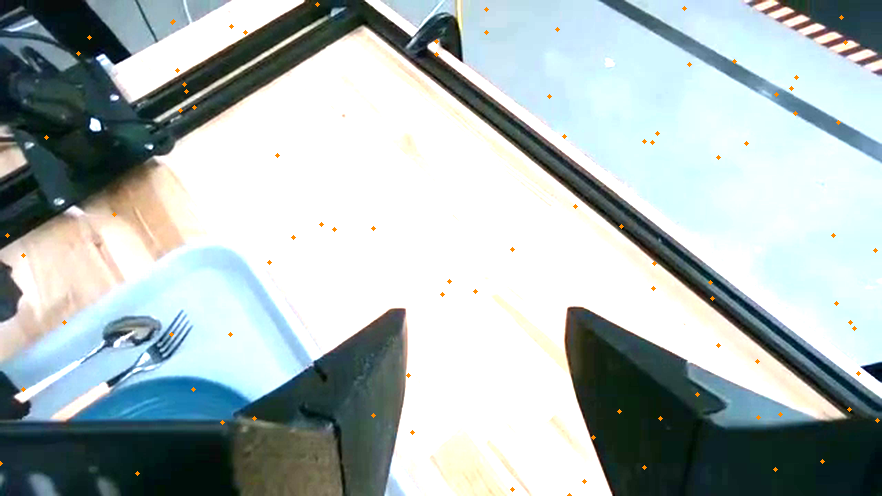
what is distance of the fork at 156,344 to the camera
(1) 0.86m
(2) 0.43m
2
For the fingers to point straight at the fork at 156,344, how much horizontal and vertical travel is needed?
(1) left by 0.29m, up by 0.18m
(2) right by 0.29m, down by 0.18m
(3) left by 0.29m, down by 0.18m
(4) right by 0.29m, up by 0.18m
3
